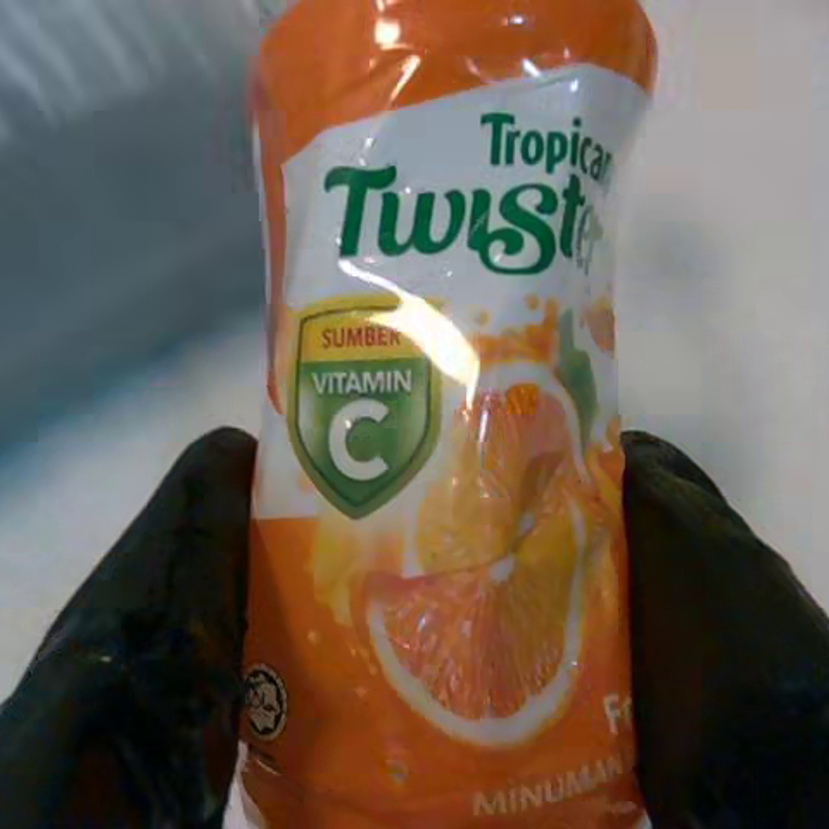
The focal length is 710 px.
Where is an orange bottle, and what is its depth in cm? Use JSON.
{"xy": [441, 660], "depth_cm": 7.0}
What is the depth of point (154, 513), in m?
0.08
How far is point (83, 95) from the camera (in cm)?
19.0
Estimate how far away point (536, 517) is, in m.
0.07
